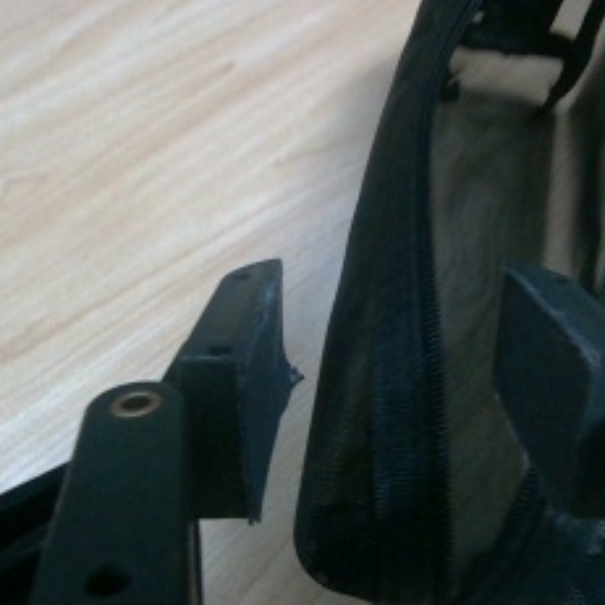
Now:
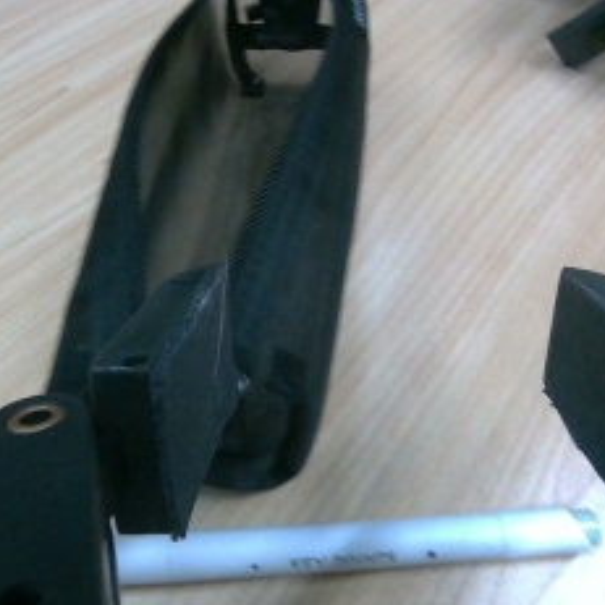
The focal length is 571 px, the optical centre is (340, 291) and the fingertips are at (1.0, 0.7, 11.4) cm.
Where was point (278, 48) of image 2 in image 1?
[496, 50]
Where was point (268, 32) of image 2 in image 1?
[486, 30]
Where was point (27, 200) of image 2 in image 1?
[193, 202]
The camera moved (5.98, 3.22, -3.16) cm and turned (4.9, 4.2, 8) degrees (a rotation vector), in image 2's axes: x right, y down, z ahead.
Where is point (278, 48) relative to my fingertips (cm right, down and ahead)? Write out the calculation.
In image 1: (496, 50)
Lens distortion: small
Corrected for the turn = (496, 50) rotated by (-4.9, -4.2, -8) degrees = (418, 93)
Disparity in x = 418 − 278 = 140 px
Pixels from centre = 418 − 340 = 78 px
Depth = (focal length × move right − pixels from centre × move ahead) ÷ disparity = (571 × 5.98 − 78 × (-3.16)) ÷ 140 = (3414.58 − (-246.48)) ÷ 140 = 3661.06 ÷ 140 = 26.2 cm
Right of the camera = (x − centre x) × depth ÷ focal length = (278 − 340) × 26.2 ÷ 571 = -2.8 cm
Down from the camera = (y − centre y) × depth ÷ focal length = (48 − 291) × 26.2 ÷ 571 = -11.1 cm
From the fingertips = (right, down, depth) − fingertips = (-2.8, -11.1, 26.2) − (1.0, 0.7, 11.4) = (-3.8, -11.8, 14.8) cm
If I closed now, would that point be between the fingertips? no
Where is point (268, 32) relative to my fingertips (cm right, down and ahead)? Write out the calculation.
In image 1: (486, 30)
Lens distortion: small
Corrected for the turn = (486, 30) rotated by (-4.9, -4.2, -8) degrees = (406, 76)
Disparity in x = 406 − 268 = 138 px
Pixels from centre = 406 − 340 = 66 px
Depth = (focal length × move right − pixels from centre × move ahead) ÷ disparity = (571 × 5.98 − 66 × (-3.16)) ÷ 138 = (3414.58 − (-208.56)) ÷ 138 = 3623.14 ÷ 138 = 26.3 cm
Right of the camera = (x − centre x) × depth ÷ focal length = (268 − 340) × 26.3 ÷ 571 = -3.3 cm
Down from the camera = (y − centre y) × depth ÷ focal length = (32 − 291) × 26.3 ÷ 571 = -11.9 cm
From the fingertips = (right, down, depth) − fingertips = (-3.3, -11.9, 26.3) − (1.0, 0.7, 11.4) = (-4.3, -12.6, 14.9) cm
If I closed now, would that point be between the fingertips? no
